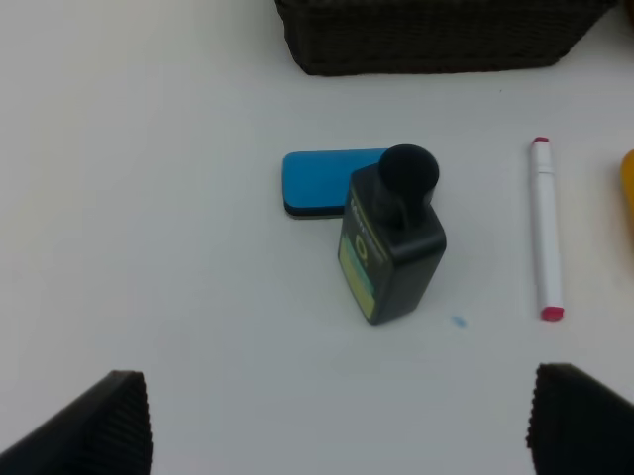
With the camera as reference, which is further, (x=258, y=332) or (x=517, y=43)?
(x=517, y=43)

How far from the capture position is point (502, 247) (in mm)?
442

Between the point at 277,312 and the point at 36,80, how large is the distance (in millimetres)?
277

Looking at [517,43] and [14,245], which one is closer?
[14,245]

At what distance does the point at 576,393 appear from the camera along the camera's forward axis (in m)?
0.103

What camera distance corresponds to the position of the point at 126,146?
46.0 cm

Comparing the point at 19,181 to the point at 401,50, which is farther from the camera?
the point at 401,50

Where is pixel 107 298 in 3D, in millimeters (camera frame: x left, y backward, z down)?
(143, -402, 38)

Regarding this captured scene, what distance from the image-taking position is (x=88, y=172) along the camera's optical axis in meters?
0.447

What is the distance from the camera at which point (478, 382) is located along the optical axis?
39.4cm

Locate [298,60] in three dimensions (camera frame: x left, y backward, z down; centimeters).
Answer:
(1.9, -49.6, -14.9)

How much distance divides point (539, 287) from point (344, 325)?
14.0 cm

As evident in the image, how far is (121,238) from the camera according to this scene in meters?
0.424

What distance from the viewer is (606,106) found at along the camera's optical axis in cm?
51.3

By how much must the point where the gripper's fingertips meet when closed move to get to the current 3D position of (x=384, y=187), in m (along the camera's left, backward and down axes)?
(-0.028, -0.175, -0.057)

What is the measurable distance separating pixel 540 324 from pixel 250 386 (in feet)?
0.663

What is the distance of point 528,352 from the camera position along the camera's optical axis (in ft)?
1.331

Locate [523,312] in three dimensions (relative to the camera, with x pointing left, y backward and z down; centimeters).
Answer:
(-14.0, -42.0, 4.9)

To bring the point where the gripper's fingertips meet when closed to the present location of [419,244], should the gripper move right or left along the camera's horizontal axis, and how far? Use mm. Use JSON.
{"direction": "right", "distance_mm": 49}

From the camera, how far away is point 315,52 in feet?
1.549

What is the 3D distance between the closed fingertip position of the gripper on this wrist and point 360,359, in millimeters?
277

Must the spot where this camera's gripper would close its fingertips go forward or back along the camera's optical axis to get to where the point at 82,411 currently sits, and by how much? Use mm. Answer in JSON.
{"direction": "back", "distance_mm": 23}

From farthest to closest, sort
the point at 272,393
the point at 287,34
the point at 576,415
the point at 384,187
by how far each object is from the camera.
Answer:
1. the point at 287,34
2. the point at 272,393
3. the point at 384,187
4. the point at 576,415

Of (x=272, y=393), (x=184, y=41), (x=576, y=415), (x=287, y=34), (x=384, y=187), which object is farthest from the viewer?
(x=184, y=41)

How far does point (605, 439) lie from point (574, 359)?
0.340 metres

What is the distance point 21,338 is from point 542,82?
1.477 ft

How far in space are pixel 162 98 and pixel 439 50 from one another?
0.738 feet
